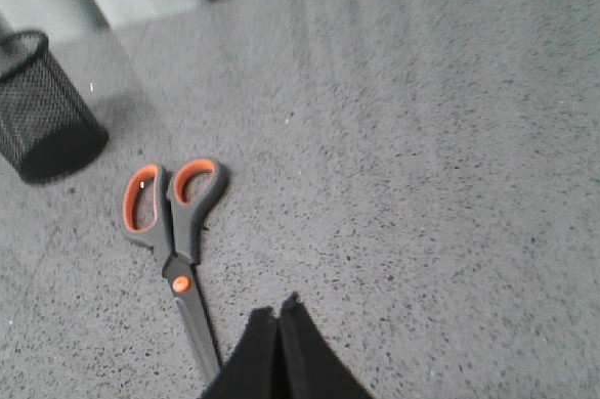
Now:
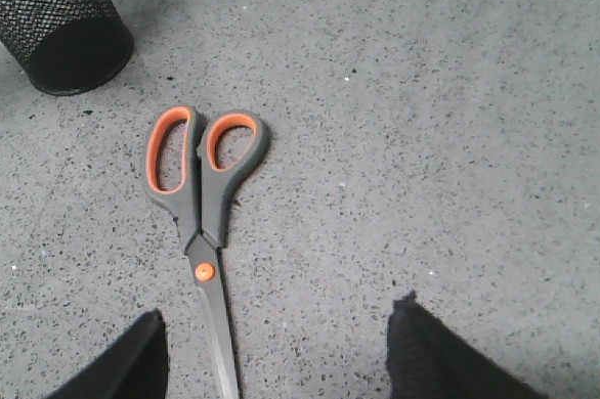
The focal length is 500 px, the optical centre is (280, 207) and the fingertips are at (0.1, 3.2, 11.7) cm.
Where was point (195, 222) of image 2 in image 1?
[168, 247]
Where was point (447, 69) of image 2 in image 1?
[367, 96]
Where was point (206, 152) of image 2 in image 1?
[173, 193]
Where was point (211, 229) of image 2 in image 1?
[183, 249]
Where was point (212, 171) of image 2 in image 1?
[180, 206]
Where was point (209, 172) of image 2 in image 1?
[177, 207]
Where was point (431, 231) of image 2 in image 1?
[373, 212]
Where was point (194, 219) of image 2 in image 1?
[167, 245]
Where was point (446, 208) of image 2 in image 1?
[383, 192]
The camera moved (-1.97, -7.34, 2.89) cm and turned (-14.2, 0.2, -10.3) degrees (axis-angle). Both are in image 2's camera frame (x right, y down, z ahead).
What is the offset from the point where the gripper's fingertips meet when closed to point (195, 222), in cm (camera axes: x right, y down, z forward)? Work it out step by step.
Same point in image 1: (168, 247)
Lens distortion: small
Without the rotation = (168, 247) rotated by (14.2, -0.2, 10.3) degrees = (170, 101)
Shift in y = 101 − 222 = -121 px
Pixels from centre = 101 − 207 = -106 px
Depth = (focal length × move down − pixels from centre × move ahead) ÷ shift = (500 × (-7.34) − (-106) × 2.89) ÷ (-121) = (-3670 − (-306.34)) ÷ (-121) = -3363.66 ÷ (-121) = 27.8 cm
Right of the camera = (x − centre x) × depth ÷ focal length = (195 − 280) × 27.8 ÷ 500 = -4.7 cm
Down from the camera = (y − centre y) × depth ÷ focal length = (222 − 207) × 27.8 ÷ 500 = 0.8 cm
Offset = (right, down, depth) − fingertips = (-4.7, 0.8, 27.8) − (0.1, 3.2, 11.7) = (-4.8, -2.4, 16.1) cm
Is that point where the fingertips would close? no
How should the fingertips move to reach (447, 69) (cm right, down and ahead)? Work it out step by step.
Same point in image 1: (367, 96)
Lens distortion: small
Without the rotation = (367, 96) rotated by (14.2, -0.2, 10.3) degrees = (405, -24)
Shift in y = -24 − 69 = -93 px
Pixels from centre = -24 − 207 = -231 px
Depth = (focal length × move down − pixels from centre × move ahead) ÷ shift = (500 × (-7.34) − (-231) × 2.89) ÷ (-93) = (-3670 − (-667.59)) ÷ (-93) = -3002.41 ÷ (-93) = 32.3 cm
Right of the camera = (x − centre x) × depth ÷ focal length = (447 − 280) × 32.3 ÷ 500 = 10.8 cm
Down from the camera = (y − centre y) × depth ÷ focal length = (69 − 207) × 32.3 ÷ 500 = -8.9 cm
Offset = (right, down, depth) − fingertips = (10.8, -8.9, 32.3) − (0.1, 3.2, 11.7) = (10.7, -12.1, 20.6) cm
Is that point where the fingertips would close? no
